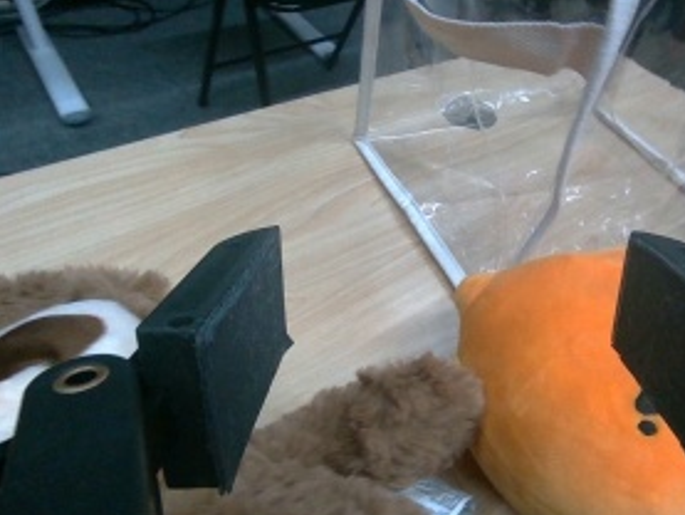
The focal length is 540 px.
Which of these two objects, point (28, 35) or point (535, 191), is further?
point (28, 35)

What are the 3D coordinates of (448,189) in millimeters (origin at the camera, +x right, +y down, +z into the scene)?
(81, -52, 401)

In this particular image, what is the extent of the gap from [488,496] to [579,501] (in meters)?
0.08

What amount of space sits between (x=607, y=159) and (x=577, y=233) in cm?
10.8

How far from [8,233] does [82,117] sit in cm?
119.7

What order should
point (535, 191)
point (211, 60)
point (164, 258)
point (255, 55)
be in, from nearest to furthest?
point (164, 258) < point (535, 191) < point (255, 55) < point (211, 60)

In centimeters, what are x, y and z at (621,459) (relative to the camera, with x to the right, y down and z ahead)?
(9.7, 7.0, 17.7)

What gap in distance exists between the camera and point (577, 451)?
186 millimetres

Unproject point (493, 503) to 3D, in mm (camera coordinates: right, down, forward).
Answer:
(72, 117, 250)

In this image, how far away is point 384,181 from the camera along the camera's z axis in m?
0.40

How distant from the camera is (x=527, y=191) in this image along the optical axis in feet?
1.33

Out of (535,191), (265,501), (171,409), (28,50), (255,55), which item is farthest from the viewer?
(28,50)

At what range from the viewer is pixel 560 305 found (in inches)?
8.68

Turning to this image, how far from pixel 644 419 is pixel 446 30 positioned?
19.2cm

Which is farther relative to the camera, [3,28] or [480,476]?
[3,28]

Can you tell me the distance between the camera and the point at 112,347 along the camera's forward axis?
0.660 feet

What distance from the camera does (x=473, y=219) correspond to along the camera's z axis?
38.0 centimetres

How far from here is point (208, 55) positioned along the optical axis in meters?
1.33

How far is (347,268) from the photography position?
13.66 inches

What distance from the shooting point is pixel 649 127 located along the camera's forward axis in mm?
475

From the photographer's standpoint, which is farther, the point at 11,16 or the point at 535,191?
the point at 11,16

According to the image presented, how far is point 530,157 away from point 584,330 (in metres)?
0.26

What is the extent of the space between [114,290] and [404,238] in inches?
7.63
